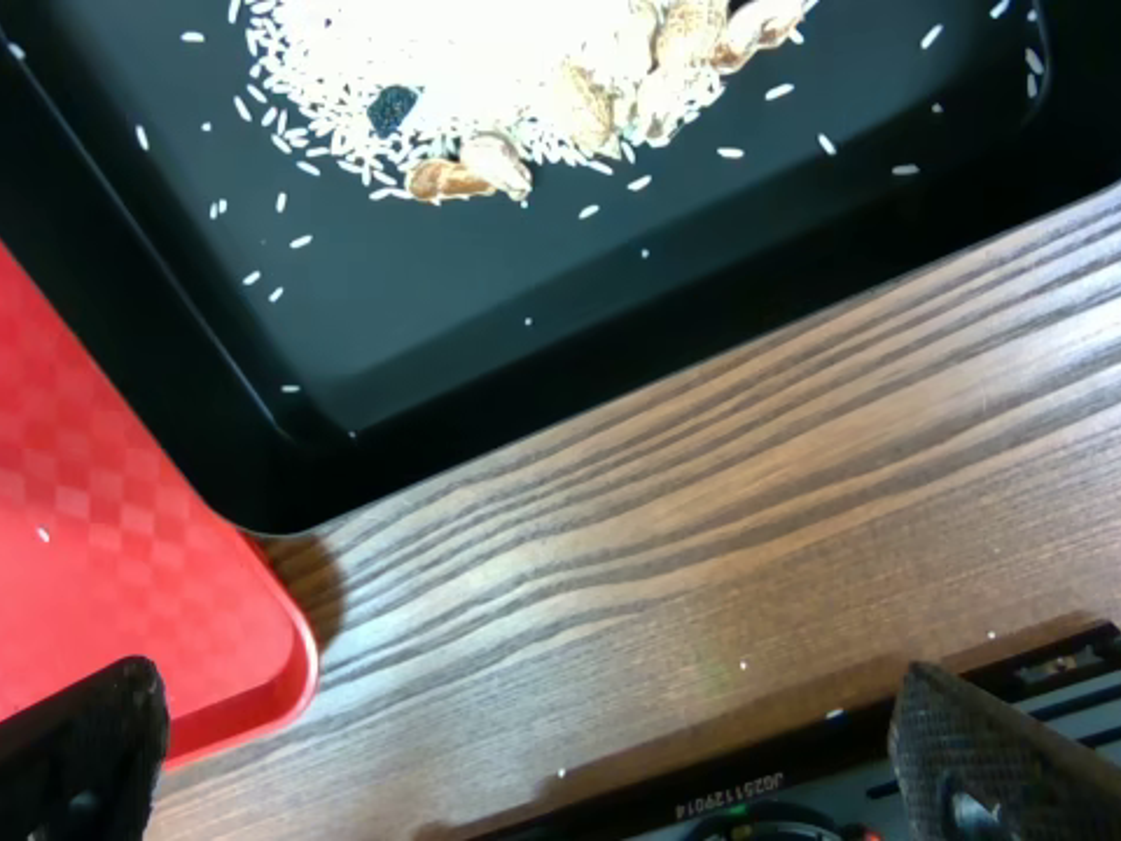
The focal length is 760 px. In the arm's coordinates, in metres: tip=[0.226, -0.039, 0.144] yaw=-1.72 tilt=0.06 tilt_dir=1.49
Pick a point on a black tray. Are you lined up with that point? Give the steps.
Black tray: pixel (470, 316)
Spot straight below the gripper: (561, 325)
Error right in the picture ≈ -0.028 m
Error up in the picture ≈ 0.002 m
Picture right, in the arm's axes = (cos(yaw), sin(yaw)) = (cos(-1.72), sin(-1.72)) = (-0.149, -0.989)
Picture up, in the arm's axes = (-sin(yaw), cos(yaw)) = (0.989, -0.149)
Move = error right · picture right + error up · picture up = -0.028 · (-0.149, -0.989) + 0.002 · (0.989, -0.149) = (0.006, 0.027) m
Target = tip + move = (0.226, -0.039) + (0.006, 0.027) = (0.232, -0.012) m
Distance to move = √(0.006² + 0.027²) = 0.028 m
Lined up (within 0.02 m)? 0.028 ≥ 0.02, so no
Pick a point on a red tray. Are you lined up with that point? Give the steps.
Red tray: pixel (12, 552)
Spot straight below the gripper: (561, 325)
Error right in the picture ≈ -0.210 m
Error up in the picture ≈ -0.099 m
Picture right, in the arm's axes = (cos(yaw), sin(yaw)) = (cos(-1.72), sin(-1.72)) = (-0.149, -0.989)
Picture up, in the arm's axes = (-sin(yaw), cos(yaw)) = (0.989, -0.149)
Move = error right · picture right + error up · picture up = -0.210 · (-0.149, -0.989) + (-0.099) · (0.989, -0.149) = (-0.067, 0.222) m
Target = tip + move = (0.226, -0.039) + (-0.067, 0.222) = (0.159, 0.183) m
Distance to move = √((-0.067)² + 0.222²) = 0.232 m
Lined up (within 0.02 m)? 0.232 ≥ 0.02, so no
